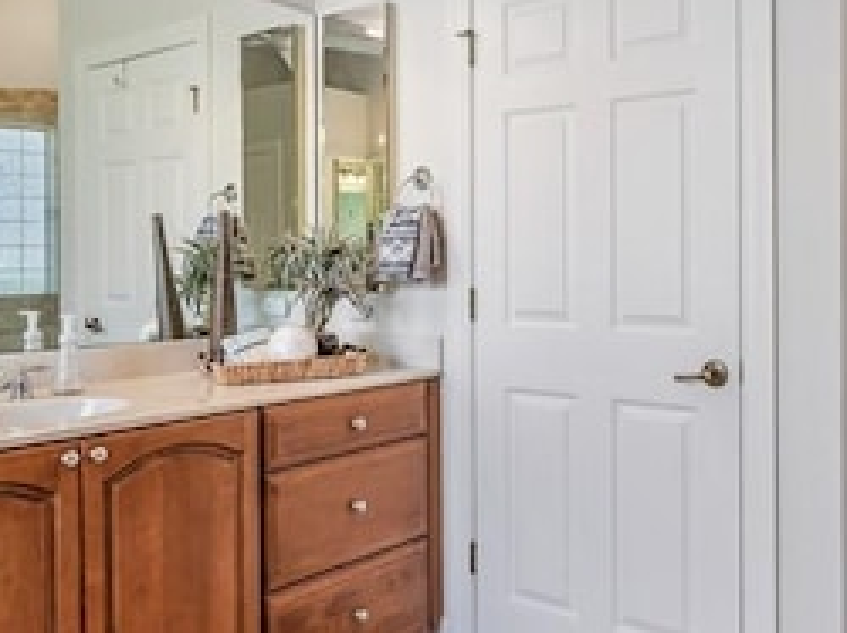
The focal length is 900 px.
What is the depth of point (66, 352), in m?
2.299
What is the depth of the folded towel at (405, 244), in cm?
265.1
